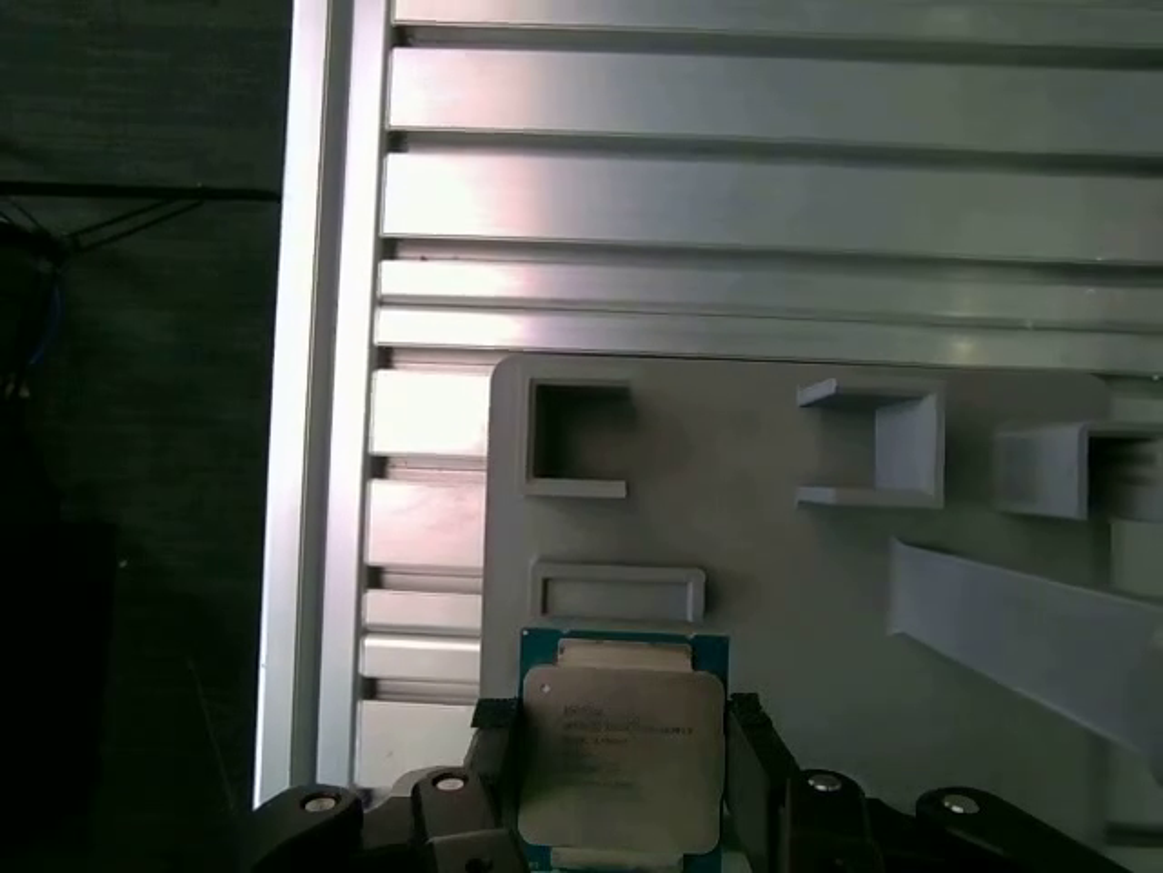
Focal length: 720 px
Should the grey plastic block @ x=1076, y=471 go left or right if it is to be horizontally centred in this photo?
[A] right
[B] left
Answer:
[B] left
From the camera's view, to reach the grey plastic block @ x=1076, y=471, which way must the grey fixture block @ x=611, y=592 travel horizontally?
[A] left
[B] right
Answer:
[B] right
Based on the photo, is the grey fixture block @ x=611, y=592 narrow enough to grip with fingers that open to 3 cm?
[A] No
[B] Yes
Answer:
[B] Yes
